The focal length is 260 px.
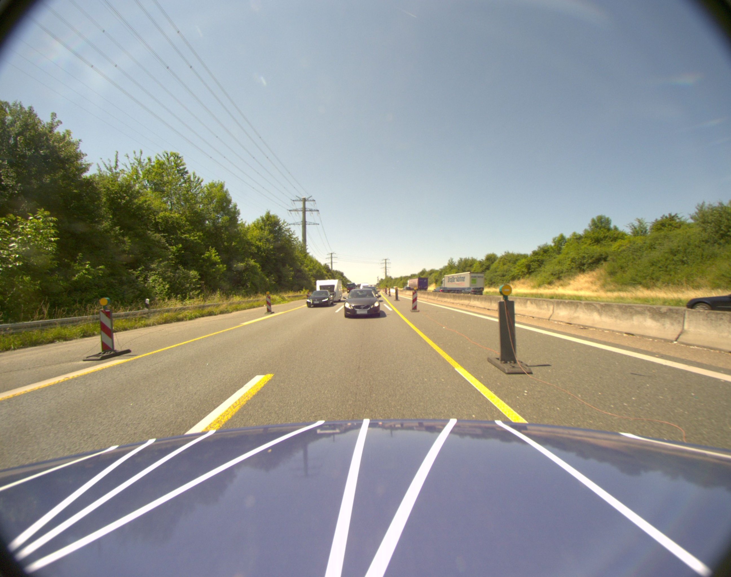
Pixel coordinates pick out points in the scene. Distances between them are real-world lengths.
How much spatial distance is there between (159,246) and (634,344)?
28.0 meters

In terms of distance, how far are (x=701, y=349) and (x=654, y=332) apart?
1023 millimetres

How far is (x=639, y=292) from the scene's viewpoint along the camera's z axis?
915 inches

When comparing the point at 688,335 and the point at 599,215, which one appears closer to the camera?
the point at 688,335

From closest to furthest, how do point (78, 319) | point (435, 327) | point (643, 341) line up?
point (643, 341)
point (435, 327)
point (78, 319)

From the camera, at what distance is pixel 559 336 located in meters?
7.45

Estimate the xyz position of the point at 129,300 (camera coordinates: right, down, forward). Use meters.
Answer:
(-13.65, 0.50, 14.72)

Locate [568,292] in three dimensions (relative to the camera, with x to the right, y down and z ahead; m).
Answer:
(24.87, 0.14, 31.62)

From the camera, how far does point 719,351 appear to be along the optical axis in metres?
5.19

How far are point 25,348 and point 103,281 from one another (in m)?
7.54

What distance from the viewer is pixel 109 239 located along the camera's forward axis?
49.2 ft

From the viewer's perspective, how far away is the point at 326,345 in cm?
738

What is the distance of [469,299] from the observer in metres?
18.1

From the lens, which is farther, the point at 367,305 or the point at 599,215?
the point at 599,215

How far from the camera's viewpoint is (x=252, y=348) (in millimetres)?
7426

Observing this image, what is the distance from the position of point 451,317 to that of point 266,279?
2838cm

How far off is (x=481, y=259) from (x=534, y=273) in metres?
22.4

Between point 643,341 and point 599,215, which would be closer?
point 643,341

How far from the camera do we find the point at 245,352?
701cm

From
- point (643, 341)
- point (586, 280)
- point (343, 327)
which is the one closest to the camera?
point (643, 341)

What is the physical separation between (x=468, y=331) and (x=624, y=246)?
38245 millimetres

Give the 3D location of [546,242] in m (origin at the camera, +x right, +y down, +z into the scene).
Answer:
(41.64, -11.24, 59.33)

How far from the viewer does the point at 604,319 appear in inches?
309
